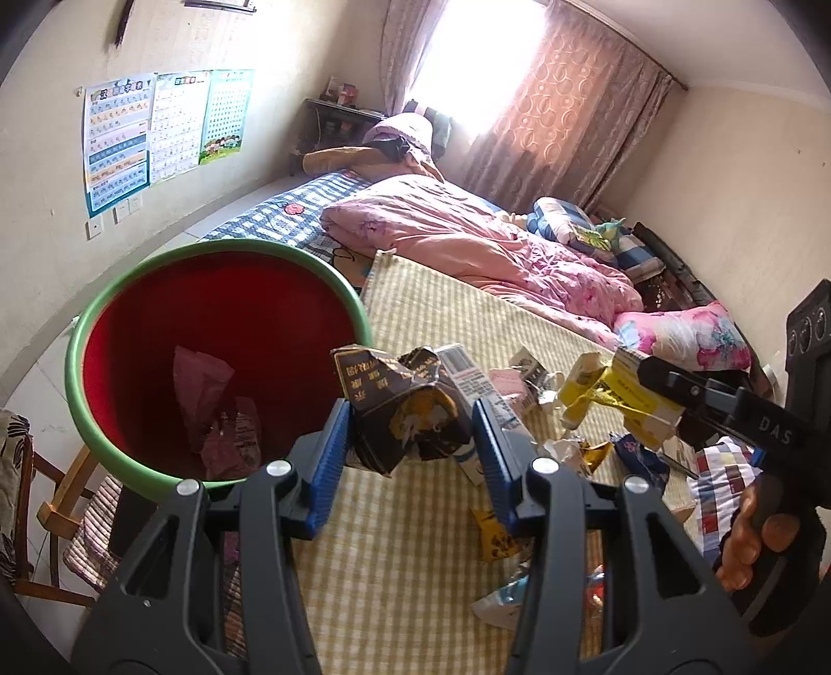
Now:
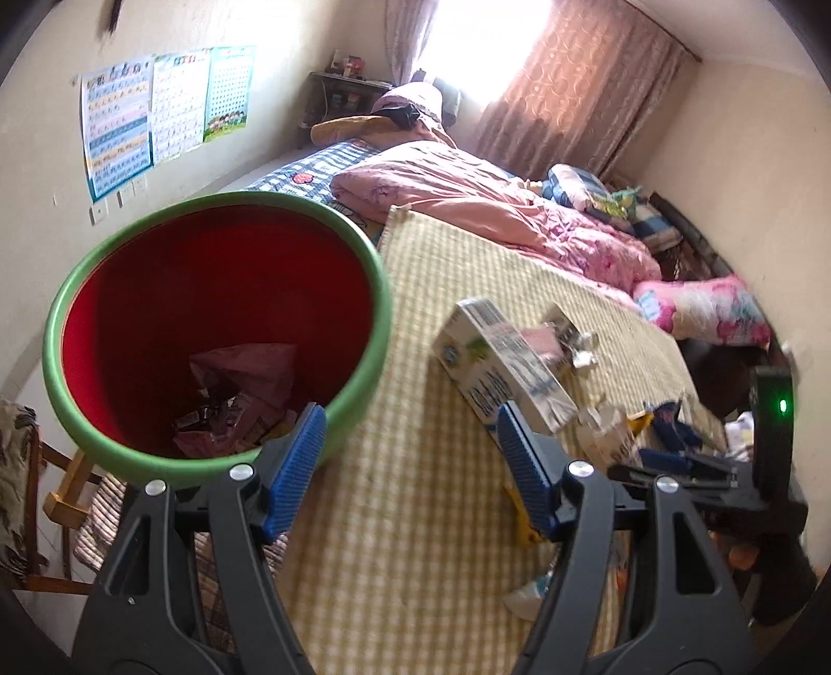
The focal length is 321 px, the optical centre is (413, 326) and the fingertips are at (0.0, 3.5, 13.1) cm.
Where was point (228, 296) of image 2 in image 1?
[224, 332]
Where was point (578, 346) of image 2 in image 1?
[545, 385]
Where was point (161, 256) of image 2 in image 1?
[163, 293]
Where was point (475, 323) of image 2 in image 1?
[446, 369]
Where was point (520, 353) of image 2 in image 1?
[485, 395]
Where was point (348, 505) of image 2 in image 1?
[335, 521]
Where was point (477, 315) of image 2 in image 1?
[448, 362]
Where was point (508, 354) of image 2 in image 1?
[474, 397]
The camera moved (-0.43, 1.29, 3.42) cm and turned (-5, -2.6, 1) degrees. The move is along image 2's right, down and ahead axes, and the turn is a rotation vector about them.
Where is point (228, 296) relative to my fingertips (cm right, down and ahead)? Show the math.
Match in image 1: (224, 332)
Lens distortion: too large to triangulate
Depth by eye ≈ 27.8 cm
Right of the camera ≈ -18.3 cm
Down from the camera ≈ -2.9 cm
From the fingertips = (right, down, depth) - fingertips = (-18.3, -2.9, 27.8) - (0.0, 3.5, 13.1) = (-18.3, -6.4, 14.7) cm
Between the fingers? no
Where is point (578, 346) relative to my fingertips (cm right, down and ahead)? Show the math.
Match in image 1: (545, 385)
Lens distortion: too large to triangulate
Depth by eye ≈ 28.0 cm
Right of the camera ≈ 16.0 cm
Down from the camera ≈ 1.9 cm
From the fingertips = (right, down, depth) - fingertips = (16.0, 1.9, 28.0) - (0.0, 3.5, 13.1) = (16.0, -1.6, 14.9) cm
Between the fingers? no
